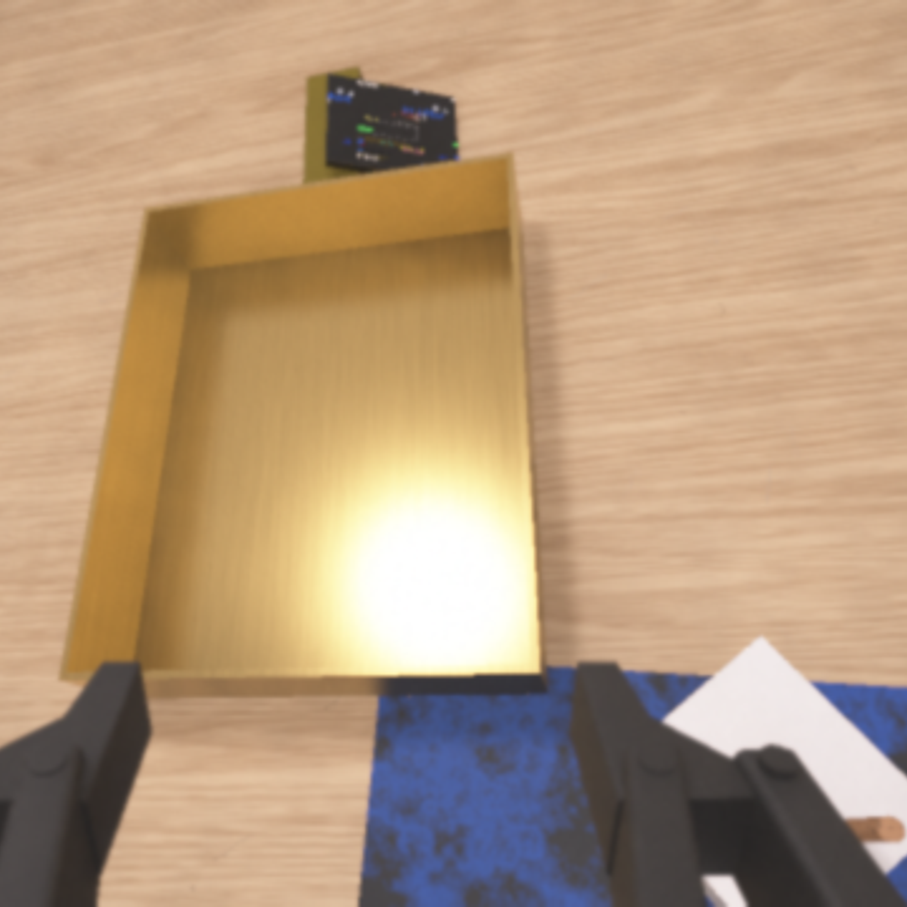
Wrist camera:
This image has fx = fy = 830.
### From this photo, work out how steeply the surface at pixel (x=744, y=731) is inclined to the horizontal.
About 0°

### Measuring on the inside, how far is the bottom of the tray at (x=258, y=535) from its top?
About 5.2 centimetres

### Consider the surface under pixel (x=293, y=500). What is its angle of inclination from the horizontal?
About 0°

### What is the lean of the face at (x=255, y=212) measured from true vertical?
About 0°

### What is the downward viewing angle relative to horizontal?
About 64°

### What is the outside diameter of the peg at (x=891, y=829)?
About 0.7 centimetres

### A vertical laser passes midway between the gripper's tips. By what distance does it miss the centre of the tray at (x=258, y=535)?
About 18.3 centimetres

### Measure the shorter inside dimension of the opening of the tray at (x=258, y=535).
About 19.4 centimetres

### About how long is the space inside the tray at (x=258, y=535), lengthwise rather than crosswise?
About 24.6 centimetres

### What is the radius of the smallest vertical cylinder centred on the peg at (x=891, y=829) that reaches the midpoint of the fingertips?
About 10.8 centimetres

